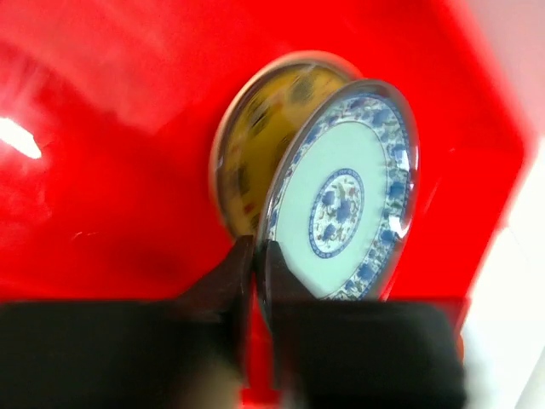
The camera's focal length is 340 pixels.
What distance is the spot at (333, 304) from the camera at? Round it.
Approximately 3 centimetres.

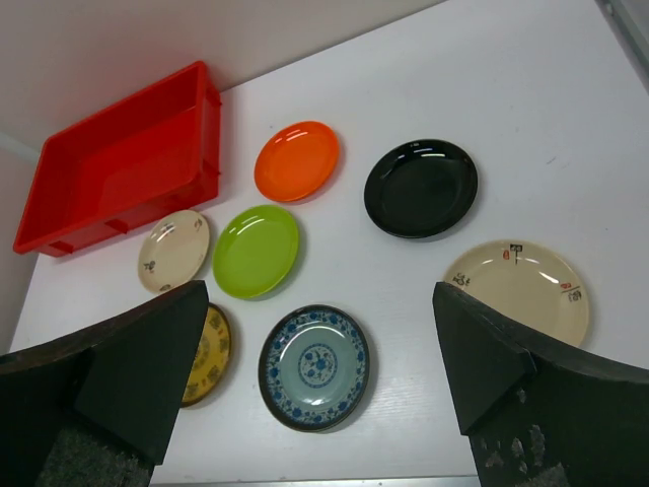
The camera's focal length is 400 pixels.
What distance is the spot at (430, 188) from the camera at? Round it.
Approximately 53 centimetres.

